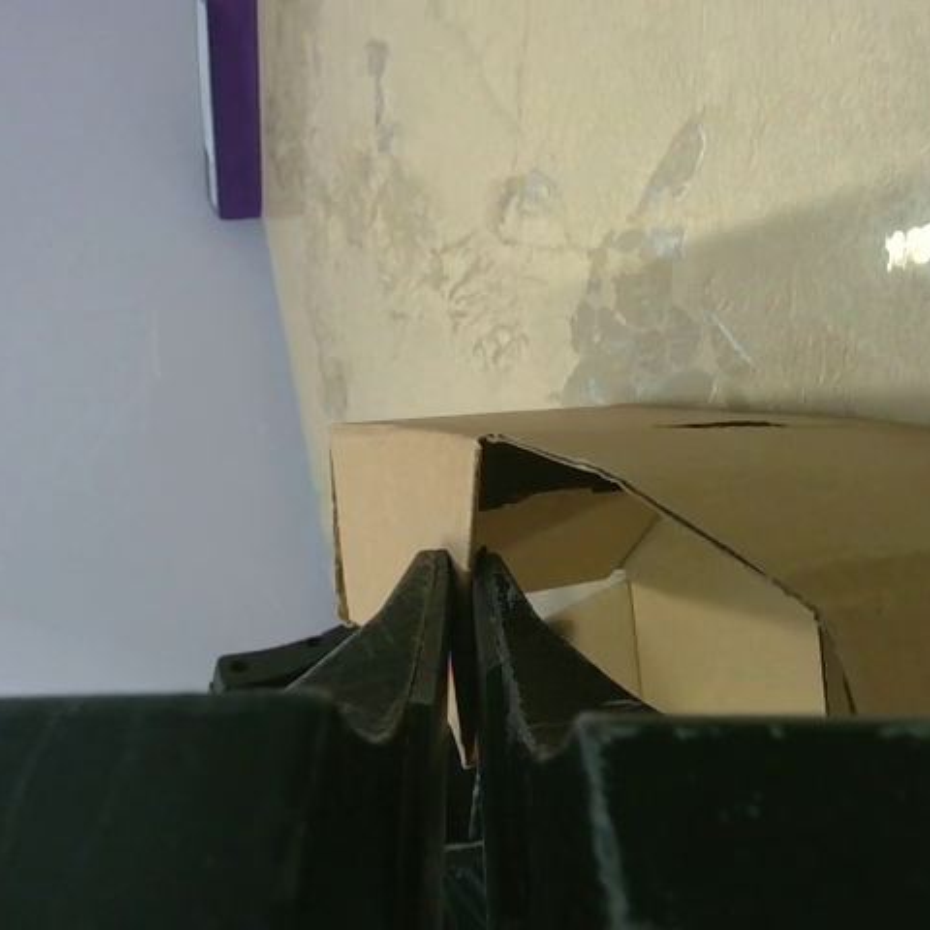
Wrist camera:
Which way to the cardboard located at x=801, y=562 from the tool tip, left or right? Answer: Compared with the jaws, the cardboard is off to the right.
